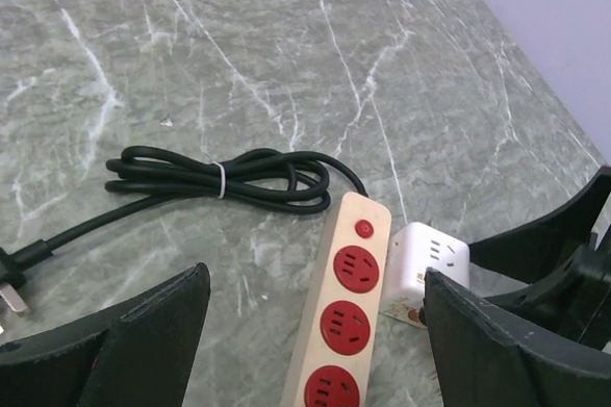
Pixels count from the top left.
Q: Which thirds line would the white cube socket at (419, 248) have to cross the centre of the frame to reach: left or right?
A) left
B) right
A: A) left
Q: Suppose the white cube socket gets flicked horizontally so it leaves the picture as soon as possible. Does it go left or right?
A) left
B) right
A: B) right
Q: If your eyes travel down the frame, which of the beige power strip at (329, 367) or the white cube socket is the final one they meet?
A) the beige power strip
B) the white cube socket
A: A) the beige power strip
